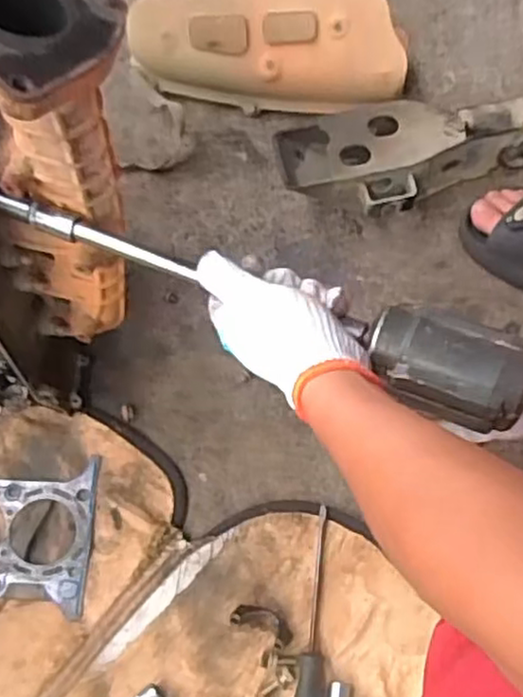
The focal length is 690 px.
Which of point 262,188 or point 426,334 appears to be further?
point 262,188

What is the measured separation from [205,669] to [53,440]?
0.291 meters

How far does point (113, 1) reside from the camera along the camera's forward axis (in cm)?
48.0

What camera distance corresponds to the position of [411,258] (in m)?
0.835

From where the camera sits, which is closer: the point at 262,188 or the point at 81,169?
the point at 81,169

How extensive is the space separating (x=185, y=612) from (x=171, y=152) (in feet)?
1.881

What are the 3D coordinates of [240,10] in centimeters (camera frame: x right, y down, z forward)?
(-2.1, -36.3, 86.3)

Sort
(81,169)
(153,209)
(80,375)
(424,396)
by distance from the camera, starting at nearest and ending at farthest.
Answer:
(424,396) → (81,169) → (80,375) → (153,209)

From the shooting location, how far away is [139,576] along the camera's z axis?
678mm

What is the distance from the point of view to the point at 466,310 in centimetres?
80.8

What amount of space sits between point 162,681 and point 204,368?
0.338m

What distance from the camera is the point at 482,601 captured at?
0.275 meters

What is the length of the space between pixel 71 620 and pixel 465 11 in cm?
90.0

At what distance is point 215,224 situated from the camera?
879 mm

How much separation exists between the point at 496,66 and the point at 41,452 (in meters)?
0.733

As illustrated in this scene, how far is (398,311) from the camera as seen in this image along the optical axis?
49.7 centimetres

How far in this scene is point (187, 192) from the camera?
35.17 inches

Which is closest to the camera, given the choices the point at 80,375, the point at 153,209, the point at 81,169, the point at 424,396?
the point at 424,396

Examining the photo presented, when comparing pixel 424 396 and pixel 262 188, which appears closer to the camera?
pixel 424 396

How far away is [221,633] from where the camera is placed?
25.65 inches

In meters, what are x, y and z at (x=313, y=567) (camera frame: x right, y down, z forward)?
(0.053, 0.224, 0.674)

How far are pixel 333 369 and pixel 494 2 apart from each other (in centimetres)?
77.2

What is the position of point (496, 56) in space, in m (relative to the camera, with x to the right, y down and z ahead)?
(0.301, -0.358, 0.958)
